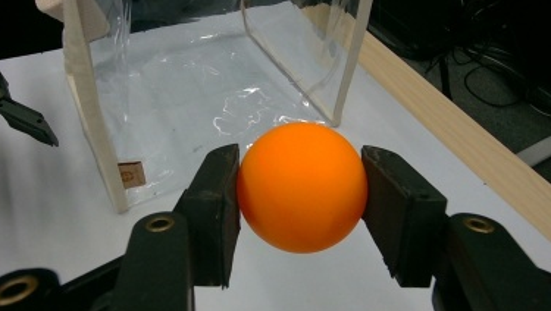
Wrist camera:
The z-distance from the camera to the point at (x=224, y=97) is 38 centimetres.
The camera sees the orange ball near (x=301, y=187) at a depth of 8 centimetres.
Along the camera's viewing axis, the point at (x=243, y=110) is 37 centimetres out.
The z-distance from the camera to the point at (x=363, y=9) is 26 centimetres.
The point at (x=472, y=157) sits 39 centimetres from the camera.
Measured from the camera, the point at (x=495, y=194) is 34 centimetres away.
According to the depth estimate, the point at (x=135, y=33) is 44 centimetres from the camera.
